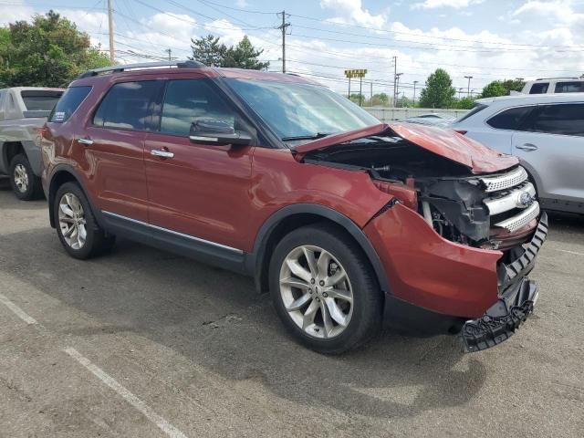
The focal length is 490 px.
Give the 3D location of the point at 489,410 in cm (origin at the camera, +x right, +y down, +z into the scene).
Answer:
(106, 102, 262)

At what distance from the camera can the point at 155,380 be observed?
2873mm

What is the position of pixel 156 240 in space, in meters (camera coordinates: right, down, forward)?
(-1.16, 0.18, 4.18)

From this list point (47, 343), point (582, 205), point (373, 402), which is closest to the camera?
point (373, 402)

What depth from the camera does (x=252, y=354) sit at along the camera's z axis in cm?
319

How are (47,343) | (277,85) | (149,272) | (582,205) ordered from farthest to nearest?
(582,205), (149,272), (277,85), (47,343)

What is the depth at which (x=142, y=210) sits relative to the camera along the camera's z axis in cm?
426

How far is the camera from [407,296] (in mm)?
2770

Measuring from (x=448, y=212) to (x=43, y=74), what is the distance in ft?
90.8

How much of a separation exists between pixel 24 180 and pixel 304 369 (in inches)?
291

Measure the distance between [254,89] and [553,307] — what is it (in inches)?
117

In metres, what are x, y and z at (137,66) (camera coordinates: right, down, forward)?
(-1.44, -1.42, 4.57)

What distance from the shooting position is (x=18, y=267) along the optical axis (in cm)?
487

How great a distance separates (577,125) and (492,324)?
4724 mm

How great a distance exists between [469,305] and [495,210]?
652 millimetres

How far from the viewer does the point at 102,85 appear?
15.7 feet

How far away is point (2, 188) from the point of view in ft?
32.9

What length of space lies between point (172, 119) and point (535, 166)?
15.7 ft

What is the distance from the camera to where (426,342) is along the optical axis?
337 cm

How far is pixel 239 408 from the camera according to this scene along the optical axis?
2.63 metres

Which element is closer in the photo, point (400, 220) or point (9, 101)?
point (400, 220)

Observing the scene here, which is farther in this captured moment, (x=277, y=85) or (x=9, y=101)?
(x=9, y=101)

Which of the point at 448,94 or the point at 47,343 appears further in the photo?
the point at 448,94
